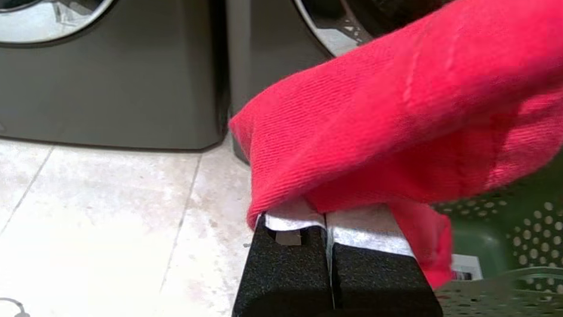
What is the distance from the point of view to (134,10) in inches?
22.80

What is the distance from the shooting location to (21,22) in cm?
58.9

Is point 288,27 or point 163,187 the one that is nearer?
point 288,27

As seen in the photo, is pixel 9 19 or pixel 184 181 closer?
pixel 9 19

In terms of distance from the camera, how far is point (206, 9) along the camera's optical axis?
0.603 m

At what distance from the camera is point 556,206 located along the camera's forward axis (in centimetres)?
66.0

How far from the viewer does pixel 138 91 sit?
2.349 ft

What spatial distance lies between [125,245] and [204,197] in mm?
177

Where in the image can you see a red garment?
(434,84)

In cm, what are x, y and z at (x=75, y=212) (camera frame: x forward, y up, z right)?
(78.0, -10.8, -41.3)

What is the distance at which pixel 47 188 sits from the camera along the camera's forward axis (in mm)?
805

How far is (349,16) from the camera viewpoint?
1.683 ft

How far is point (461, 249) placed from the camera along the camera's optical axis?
0.783 meters

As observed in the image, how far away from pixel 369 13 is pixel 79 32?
1.484ft

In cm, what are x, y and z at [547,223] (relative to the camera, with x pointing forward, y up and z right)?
(67.8, -11.3, 46.2)

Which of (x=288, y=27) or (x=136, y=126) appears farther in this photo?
(x=136, y=126)

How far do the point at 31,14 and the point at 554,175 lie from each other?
34.69 inches

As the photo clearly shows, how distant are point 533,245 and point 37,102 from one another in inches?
38.09
